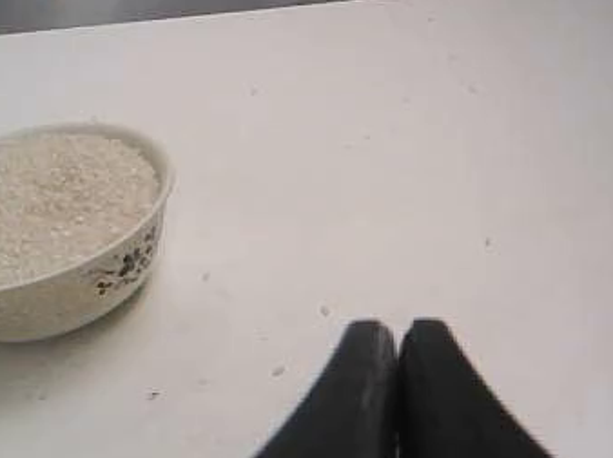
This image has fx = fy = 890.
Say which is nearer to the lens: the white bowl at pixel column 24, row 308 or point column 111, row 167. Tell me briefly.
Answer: The closer one is the white bowl at pixel column 24, row 308.
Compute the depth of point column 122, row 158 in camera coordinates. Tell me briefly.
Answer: Looks like 16.9 inches.
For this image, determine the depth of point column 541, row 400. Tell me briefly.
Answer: Point column 541, row 400 sits about 13.0 inches away.
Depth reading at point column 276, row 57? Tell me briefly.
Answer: Around 23.1 inches.
